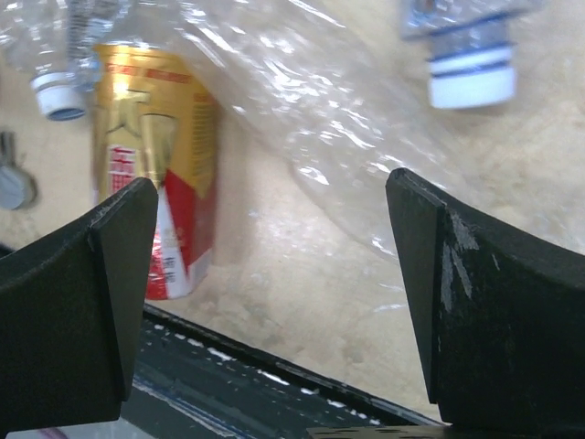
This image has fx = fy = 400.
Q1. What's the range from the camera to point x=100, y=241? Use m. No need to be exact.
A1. 0.09 m

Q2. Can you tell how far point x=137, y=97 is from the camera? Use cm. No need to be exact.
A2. 21 cm

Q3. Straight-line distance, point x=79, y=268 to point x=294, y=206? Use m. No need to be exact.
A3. 0.17 m

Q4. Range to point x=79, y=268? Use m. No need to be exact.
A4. 0.09 m

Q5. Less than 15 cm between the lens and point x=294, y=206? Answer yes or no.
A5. no

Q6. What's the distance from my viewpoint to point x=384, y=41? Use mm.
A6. 220 mm

